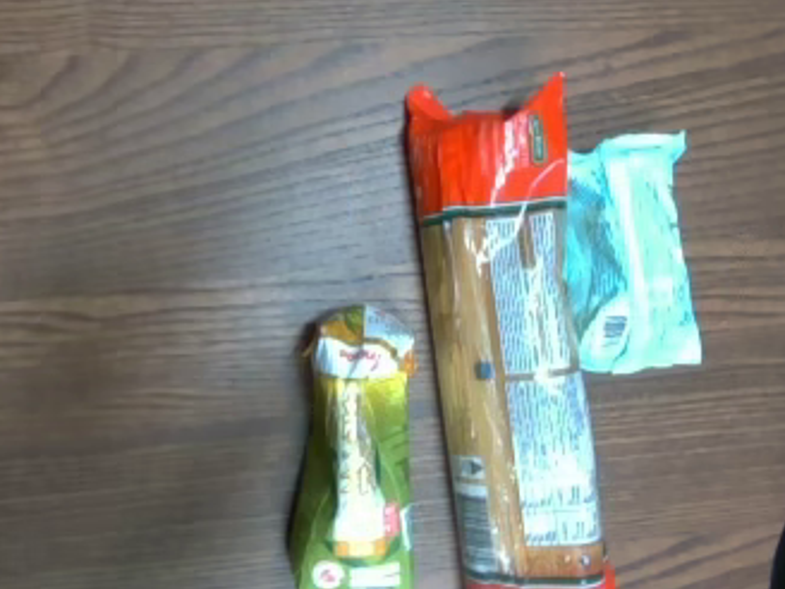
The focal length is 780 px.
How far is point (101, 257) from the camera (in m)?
0.392
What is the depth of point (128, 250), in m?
0.394
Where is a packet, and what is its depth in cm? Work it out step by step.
Pixel: (487, 156)
Endpoints: (440, 397), (583, 380)
Size in pixels = sqrt((583 - 440)**2 + (397 - 380)**2) = 144 px
Actual size ~ 7.0 cm
Distance from the camera = focal length * actual size / size in pixels = 780 * 7.0 / 144 = 37.9 cm
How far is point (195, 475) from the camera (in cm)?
39.5
